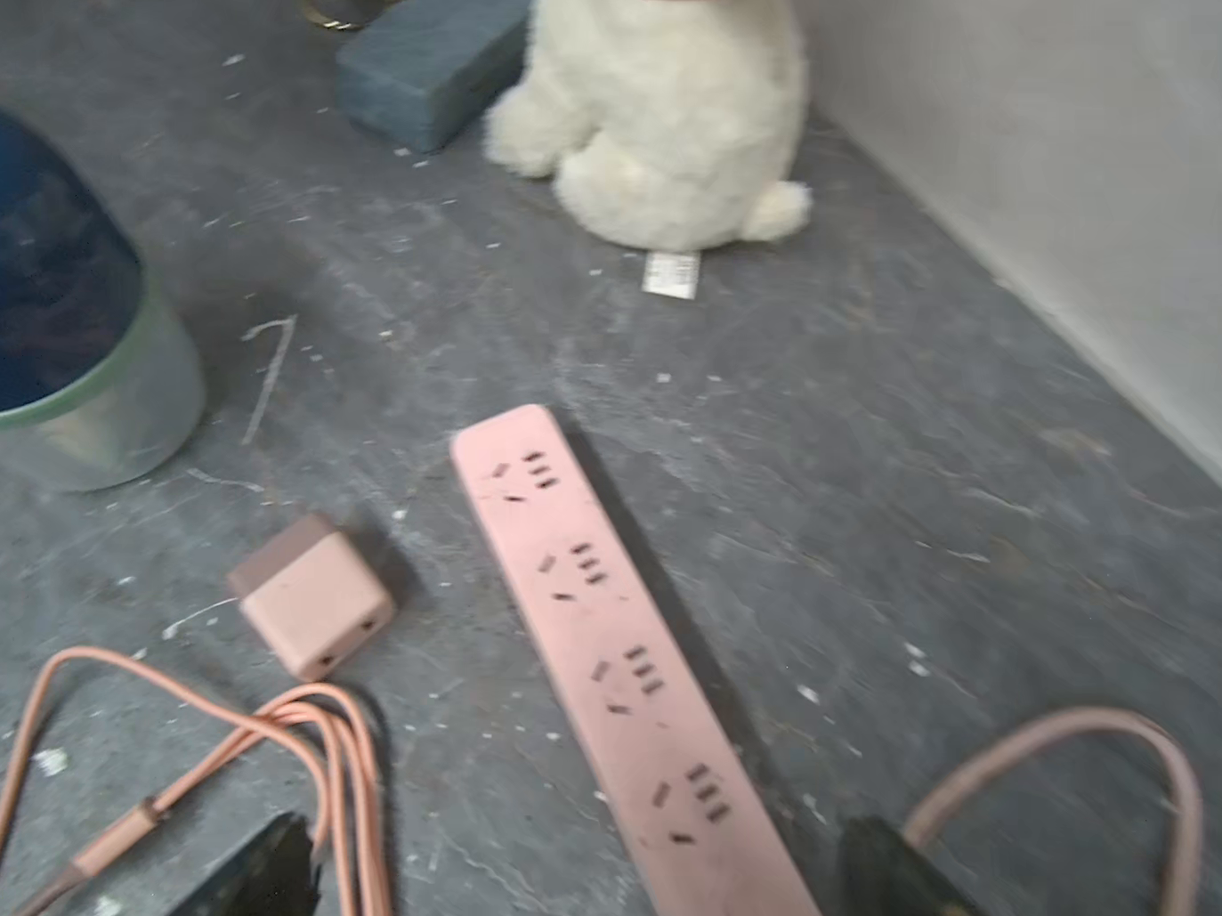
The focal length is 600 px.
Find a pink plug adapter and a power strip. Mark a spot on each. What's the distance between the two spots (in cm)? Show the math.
Pink plug adapter: at (313, 600), depth: about 21.6 cm
Power strip: at (735, 904), depth: about 19.2 cm
Difference across the image: about 17.1 cm
Depth difference = 21.6 - 19.2 = 2.4 cm
Straight-line distance = sqrt(difference across the image^2 + depth difference^2) = sqrt(17.1^2 + 2.4^2) = 17.3 cm
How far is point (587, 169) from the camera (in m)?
0.31
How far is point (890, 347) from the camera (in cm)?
32.6
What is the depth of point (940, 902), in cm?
7.1
